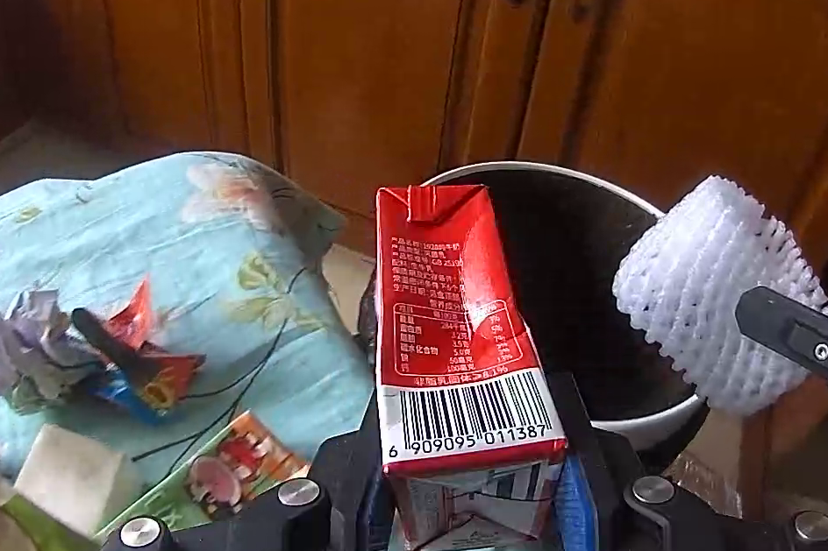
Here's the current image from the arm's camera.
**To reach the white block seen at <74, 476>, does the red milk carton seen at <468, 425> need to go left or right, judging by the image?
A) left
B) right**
A)

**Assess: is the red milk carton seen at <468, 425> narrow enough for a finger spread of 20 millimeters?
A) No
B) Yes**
A)

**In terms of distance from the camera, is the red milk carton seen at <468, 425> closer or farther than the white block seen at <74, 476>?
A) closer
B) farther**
A)

